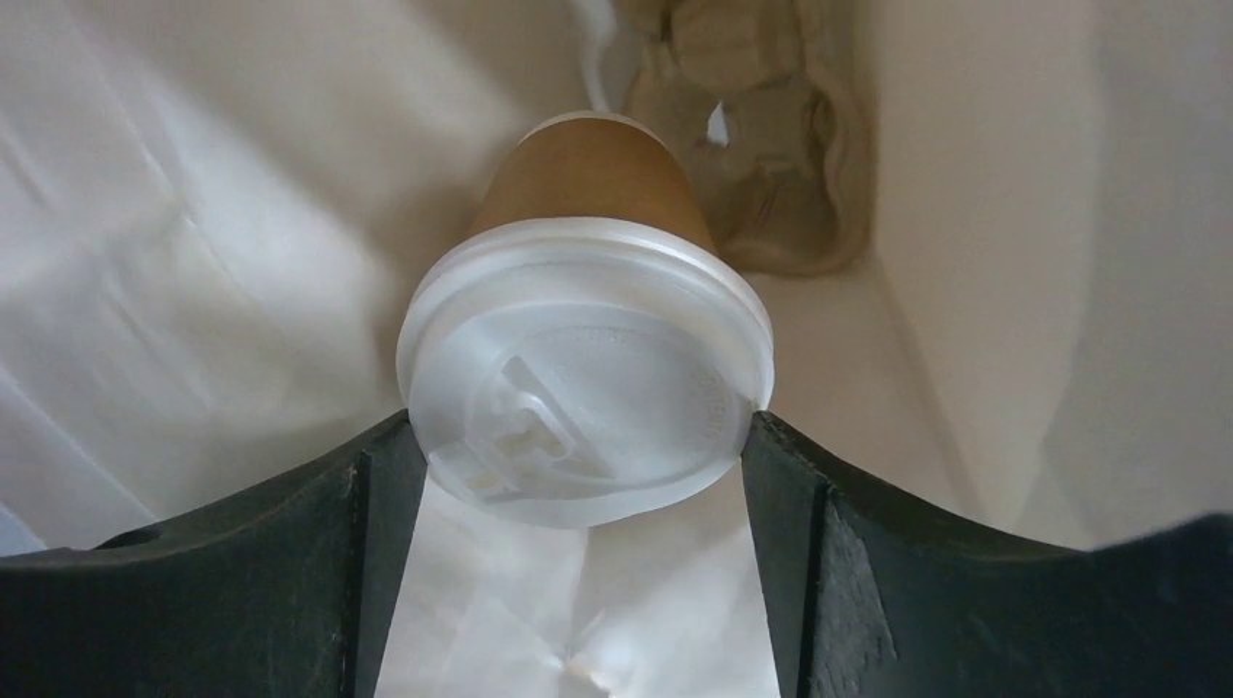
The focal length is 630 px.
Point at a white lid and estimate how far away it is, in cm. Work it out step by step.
Pixel: (588, 367)
Edge pixels: (397, 372), (772, 372)
Size in the image = 772 − 397 = 375 px
True size ≈ 8.1 cm
Depth = focal length × true size ÷ size in the image = 630 × 8.1 ÷ 375 = 13.6 cm
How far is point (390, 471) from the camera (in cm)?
12.1
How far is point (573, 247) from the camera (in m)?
0.118
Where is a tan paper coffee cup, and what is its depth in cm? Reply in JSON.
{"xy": [588, 167], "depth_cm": 16.1}
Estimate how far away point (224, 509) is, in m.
0.089
